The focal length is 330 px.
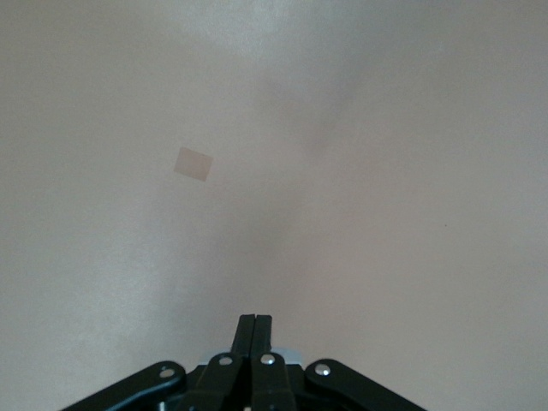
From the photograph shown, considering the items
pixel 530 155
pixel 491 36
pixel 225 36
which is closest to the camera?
pixel 225 36

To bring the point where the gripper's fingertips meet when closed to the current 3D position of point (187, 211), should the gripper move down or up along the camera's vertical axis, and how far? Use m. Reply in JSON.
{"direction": "up", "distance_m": 0.060}

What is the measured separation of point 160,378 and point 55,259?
0.875ft

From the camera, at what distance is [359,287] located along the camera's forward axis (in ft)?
1.153

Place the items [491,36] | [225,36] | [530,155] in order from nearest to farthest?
[225,36], [491,36], [530,155]

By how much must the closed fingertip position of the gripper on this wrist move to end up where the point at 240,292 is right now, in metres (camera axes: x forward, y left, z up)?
(0.174, 0.027, -0.023)

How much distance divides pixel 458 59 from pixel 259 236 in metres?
0.248

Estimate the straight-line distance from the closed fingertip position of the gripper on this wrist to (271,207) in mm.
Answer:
168

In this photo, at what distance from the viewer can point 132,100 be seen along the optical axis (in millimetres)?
282

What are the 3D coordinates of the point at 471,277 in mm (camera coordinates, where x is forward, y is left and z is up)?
(363, -215, -76)

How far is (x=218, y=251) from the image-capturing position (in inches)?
12.79

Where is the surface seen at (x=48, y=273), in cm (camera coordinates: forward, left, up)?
(31.2, 21.7, -6.1)

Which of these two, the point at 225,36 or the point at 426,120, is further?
the point at 426,120

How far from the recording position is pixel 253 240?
12.82 inches

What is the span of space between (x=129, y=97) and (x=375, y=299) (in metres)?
0.311

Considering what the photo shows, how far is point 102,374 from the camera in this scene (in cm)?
34.5

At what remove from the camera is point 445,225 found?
13.53 inches

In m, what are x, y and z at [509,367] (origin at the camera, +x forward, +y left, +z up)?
(0.402, -0.285, -0.194)

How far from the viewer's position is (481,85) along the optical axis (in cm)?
31.0

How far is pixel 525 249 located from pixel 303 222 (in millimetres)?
252

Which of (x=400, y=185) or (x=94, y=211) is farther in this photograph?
(x=400, y=185)

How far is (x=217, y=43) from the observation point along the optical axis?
278 mm

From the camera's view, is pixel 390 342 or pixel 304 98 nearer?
pixel 304 98

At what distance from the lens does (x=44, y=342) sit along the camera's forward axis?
1.081 ft

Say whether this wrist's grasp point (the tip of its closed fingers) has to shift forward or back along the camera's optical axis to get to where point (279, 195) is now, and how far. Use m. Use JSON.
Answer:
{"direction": "forward", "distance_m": 0.153}

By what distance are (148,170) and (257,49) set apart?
143 millimetres

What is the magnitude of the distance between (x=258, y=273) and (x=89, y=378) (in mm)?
211
